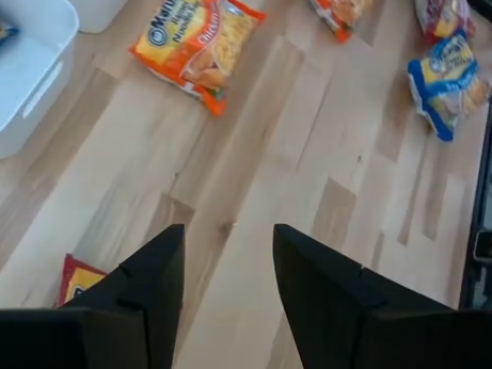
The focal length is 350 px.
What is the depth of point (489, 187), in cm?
50.9
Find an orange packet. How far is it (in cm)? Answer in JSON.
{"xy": [342, 12], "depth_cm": 46.1}
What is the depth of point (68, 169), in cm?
33.1
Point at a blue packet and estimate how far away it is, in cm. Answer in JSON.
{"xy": [448, 87], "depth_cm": 46.7}
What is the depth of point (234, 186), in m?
0.382
